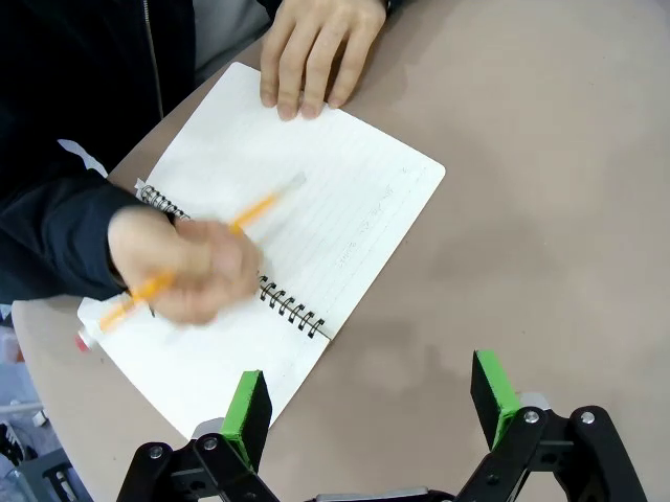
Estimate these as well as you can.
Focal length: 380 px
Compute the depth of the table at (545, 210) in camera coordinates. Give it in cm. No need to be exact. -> 23 cm
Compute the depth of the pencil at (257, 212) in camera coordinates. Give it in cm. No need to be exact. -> 26 cm
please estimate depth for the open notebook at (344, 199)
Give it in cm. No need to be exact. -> 26 cm
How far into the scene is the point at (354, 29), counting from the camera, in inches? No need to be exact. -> 9 in
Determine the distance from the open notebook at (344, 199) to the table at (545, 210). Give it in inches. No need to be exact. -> 5 in
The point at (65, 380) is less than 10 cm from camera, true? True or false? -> false
